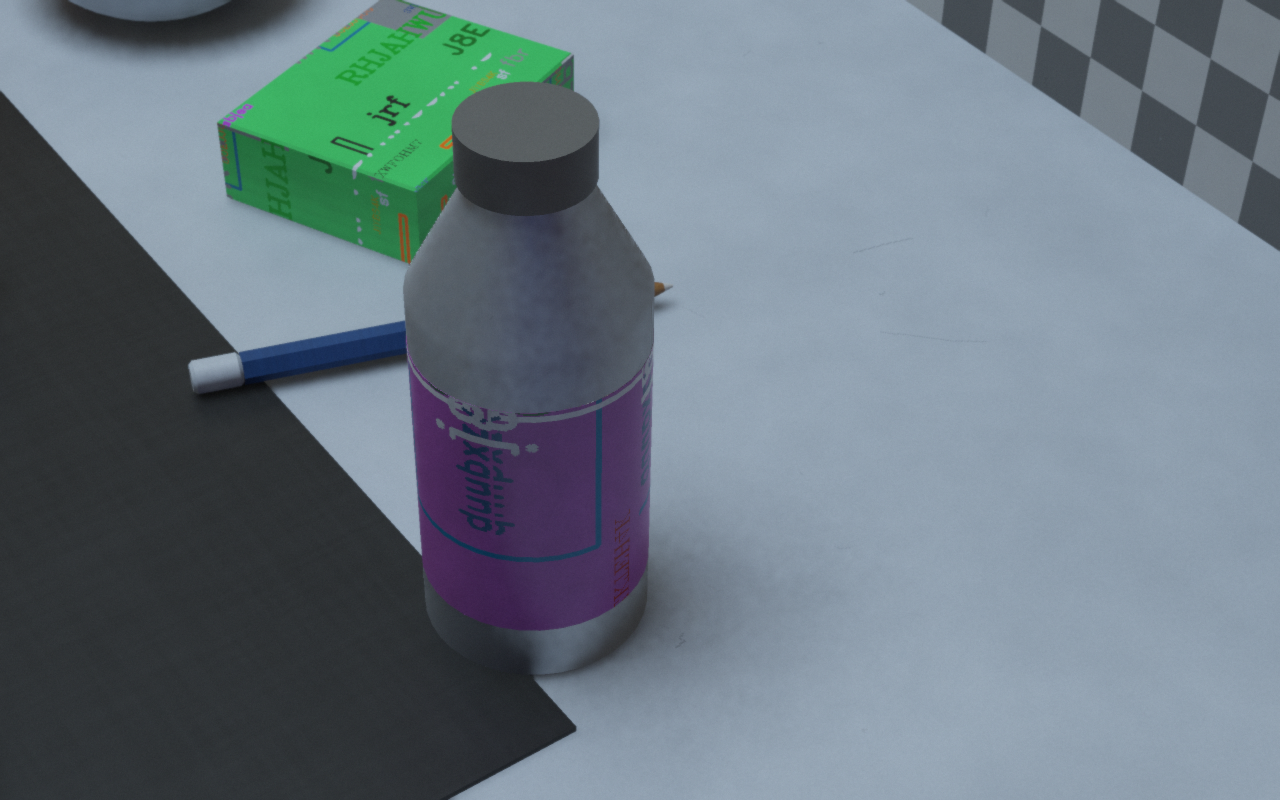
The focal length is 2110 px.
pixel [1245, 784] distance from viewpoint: 19 in
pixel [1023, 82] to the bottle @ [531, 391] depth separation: 10 in
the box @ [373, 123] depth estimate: 25 in
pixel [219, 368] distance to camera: 22 in
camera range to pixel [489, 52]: 26 in
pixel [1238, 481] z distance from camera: 22 in
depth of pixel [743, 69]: 28 in
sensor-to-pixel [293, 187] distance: 25 in
